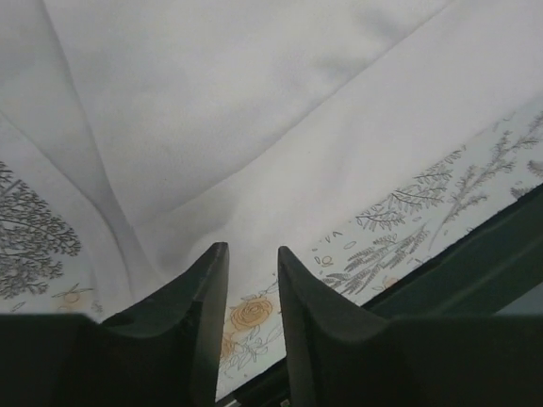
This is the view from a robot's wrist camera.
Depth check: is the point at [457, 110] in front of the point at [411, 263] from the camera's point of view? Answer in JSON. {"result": true}
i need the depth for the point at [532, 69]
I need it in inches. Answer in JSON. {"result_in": 7.9}
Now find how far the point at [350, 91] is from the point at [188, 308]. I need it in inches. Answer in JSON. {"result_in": 5.0}
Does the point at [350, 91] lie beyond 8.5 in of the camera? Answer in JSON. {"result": false}
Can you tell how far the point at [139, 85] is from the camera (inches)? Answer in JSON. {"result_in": 5.2}
